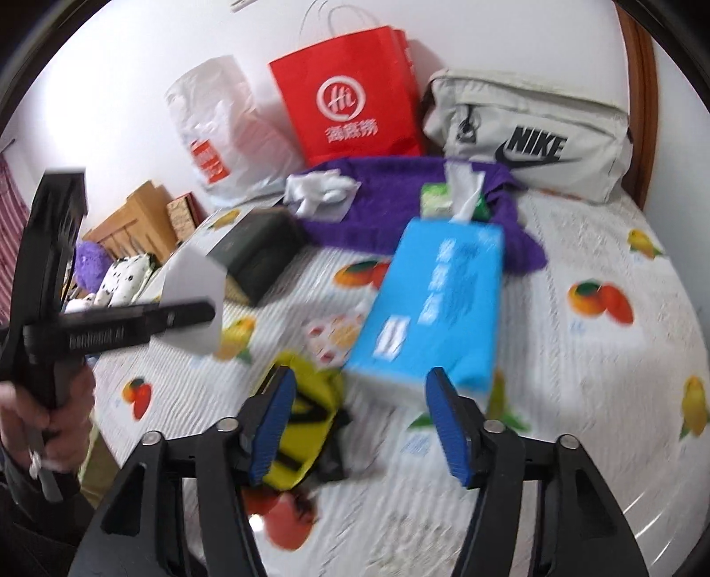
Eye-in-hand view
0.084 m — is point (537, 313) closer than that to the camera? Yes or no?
no
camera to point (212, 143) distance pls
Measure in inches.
I'd estimate 15.5 in.
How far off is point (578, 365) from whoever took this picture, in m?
Estimated at 0.165 m.
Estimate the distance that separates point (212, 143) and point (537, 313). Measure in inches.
About 22.2 in, straight-line.
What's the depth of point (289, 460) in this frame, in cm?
I'd say 15.9 cm.
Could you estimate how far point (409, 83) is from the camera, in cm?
It's about 34.4 cm away.
